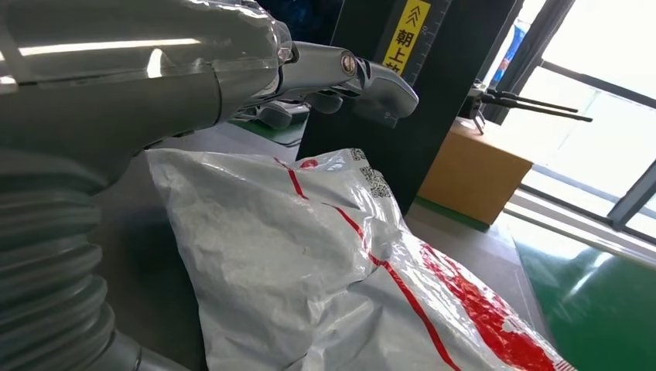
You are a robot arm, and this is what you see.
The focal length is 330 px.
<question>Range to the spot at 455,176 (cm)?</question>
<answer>45.2 cm</answer>
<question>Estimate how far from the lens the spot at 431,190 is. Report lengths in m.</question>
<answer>0.463 m</answer>
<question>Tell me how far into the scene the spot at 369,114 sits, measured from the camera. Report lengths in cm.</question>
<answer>33.0 cm</answer>
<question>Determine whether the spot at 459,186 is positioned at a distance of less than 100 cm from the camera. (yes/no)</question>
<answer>Yes</answer>
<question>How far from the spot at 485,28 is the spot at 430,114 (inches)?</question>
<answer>3.2 in</answer>
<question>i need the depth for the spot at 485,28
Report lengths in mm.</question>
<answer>275 mm</answer>
